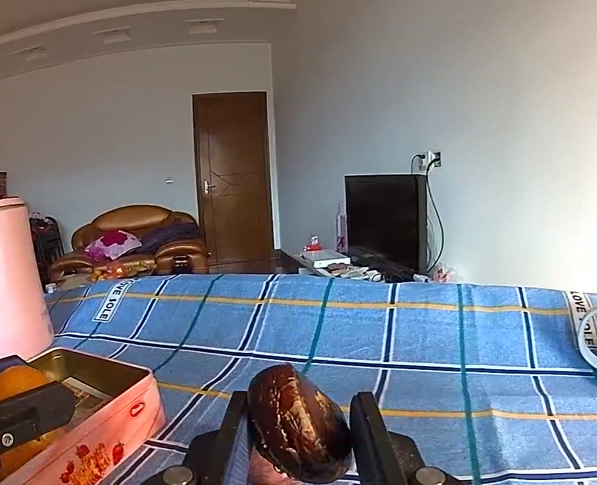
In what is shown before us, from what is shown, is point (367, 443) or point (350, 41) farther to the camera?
point (350, 41)

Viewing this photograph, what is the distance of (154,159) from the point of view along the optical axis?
13.595 feet

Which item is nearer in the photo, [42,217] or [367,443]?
[367,443]

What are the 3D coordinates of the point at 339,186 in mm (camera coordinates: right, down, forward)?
(300, -419, 2817)

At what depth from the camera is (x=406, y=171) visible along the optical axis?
1.944 m

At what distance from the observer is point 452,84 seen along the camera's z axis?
1498 mm

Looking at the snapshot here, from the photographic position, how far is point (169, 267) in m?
3.284

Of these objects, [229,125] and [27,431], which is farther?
[229,125]

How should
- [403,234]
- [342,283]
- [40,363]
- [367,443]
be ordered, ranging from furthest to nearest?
1. [403,234]
2. [342,283]
3. [40,363]
4. [367,443]

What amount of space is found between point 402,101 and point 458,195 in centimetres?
65.0

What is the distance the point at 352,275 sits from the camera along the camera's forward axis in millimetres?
1978

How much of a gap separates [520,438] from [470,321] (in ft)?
0.548

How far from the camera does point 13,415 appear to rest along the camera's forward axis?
99 millimetres

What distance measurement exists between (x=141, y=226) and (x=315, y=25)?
2540mm

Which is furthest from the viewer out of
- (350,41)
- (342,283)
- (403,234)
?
(350,41)

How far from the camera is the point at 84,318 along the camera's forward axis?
496mm

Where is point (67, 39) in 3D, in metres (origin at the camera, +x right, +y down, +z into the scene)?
(-2.419, -2.294, 3.172)

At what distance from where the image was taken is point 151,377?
271 mm

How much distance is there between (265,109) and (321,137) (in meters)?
1.742

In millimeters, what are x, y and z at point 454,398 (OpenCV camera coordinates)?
(133, 128, 287)

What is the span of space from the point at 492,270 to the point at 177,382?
1.376 meters

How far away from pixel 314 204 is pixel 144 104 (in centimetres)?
240.5

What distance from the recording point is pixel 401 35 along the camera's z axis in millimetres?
1798
